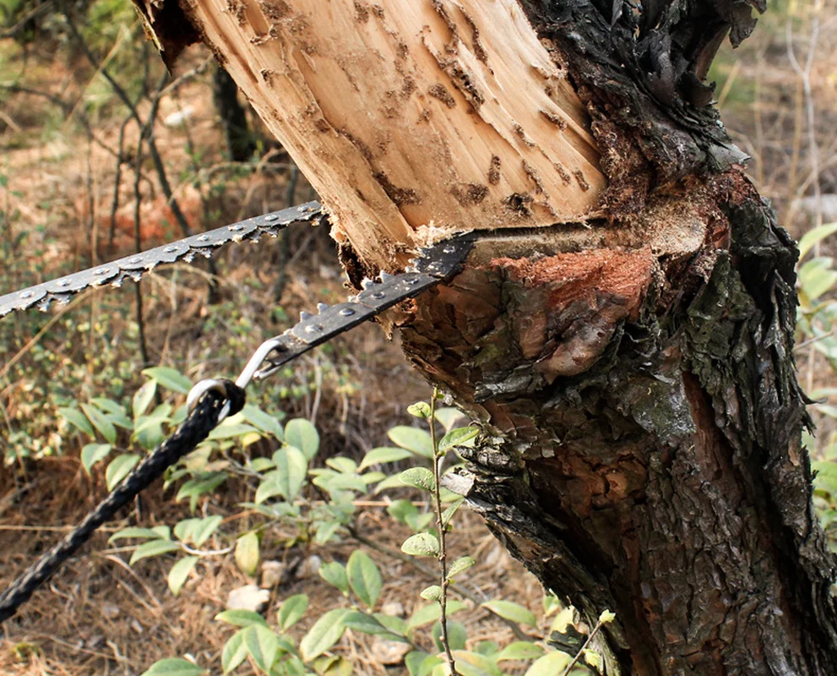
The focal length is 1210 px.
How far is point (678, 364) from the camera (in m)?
0.491
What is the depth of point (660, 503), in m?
0.506
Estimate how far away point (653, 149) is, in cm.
49.1
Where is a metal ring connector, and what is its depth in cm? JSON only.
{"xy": [239, 381], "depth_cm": 42.0}
